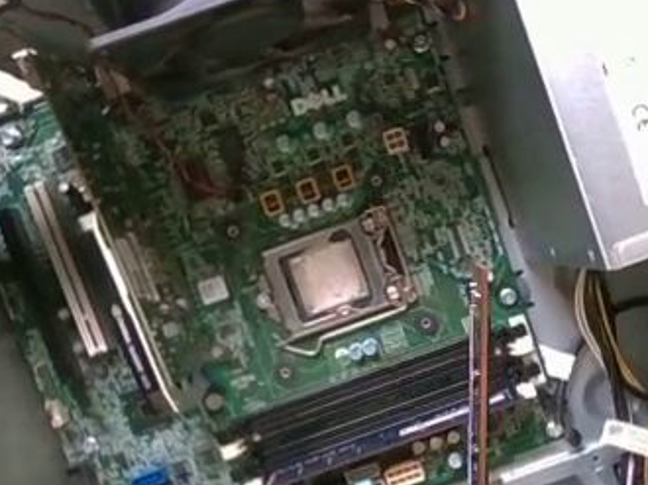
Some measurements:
* **max dimension of the processor socket seen at (342, 275):** 6.8 cm
* **width of the processor socket seen at (342, 275):** 4.7 cm
* **the green motherboard seen at (289, 220) camera depth:** 38.3 cm
* **the processor socket seen at (342, 275) depth from viewpoint:** 38.4 cm
